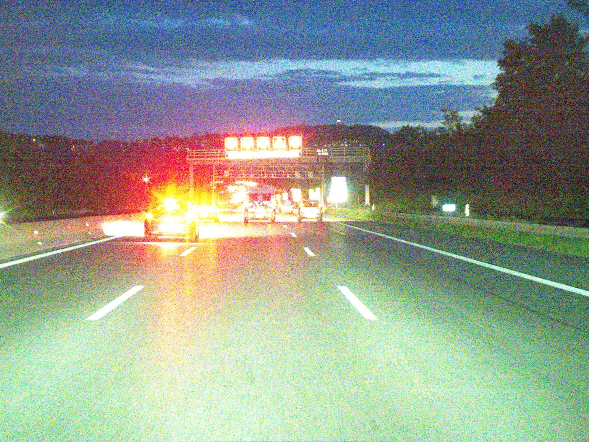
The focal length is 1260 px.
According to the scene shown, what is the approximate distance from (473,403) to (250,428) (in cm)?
208

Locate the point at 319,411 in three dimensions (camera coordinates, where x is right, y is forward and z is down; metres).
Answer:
(0.18, 9.12, 1.37)

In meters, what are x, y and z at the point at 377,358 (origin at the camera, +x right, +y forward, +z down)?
(0.79, 12.01, 1.30)

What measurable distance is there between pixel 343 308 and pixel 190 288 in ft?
14.0

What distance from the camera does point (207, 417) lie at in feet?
29.1

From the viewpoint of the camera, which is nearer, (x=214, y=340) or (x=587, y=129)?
(x=214, y=340)

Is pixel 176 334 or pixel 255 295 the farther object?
pixel 255 295

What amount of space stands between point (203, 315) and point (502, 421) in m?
7.99

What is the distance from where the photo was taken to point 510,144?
75.2m

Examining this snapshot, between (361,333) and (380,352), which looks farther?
(361,333)

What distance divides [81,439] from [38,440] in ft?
0.91

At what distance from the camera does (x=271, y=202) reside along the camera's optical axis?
7931 cm

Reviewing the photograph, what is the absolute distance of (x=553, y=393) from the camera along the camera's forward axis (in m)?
9.96

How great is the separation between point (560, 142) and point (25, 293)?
129 feet

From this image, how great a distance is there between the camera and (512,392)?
10028 mm

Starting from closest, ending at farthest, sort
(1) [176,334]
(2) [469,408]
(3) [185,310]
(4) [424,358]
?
(2) [469,408] < (4) [424,358] < (1) [176,334] < (3) [185,310]

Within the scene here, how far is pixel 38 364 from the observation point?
37.3ft

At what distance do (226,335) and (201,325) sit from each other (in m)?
1.11

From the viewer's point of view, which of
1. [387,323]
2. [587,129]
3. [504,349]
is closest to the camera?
[504,349]

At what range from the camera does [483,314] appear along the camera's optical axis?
660 inches

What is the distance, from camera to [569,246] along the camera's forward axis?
38280 millimetres

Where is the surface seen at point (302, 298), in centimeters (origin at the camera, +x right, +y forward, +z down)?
(13, 1929, 117)

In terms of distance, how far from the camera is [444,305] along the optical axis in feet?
59.6
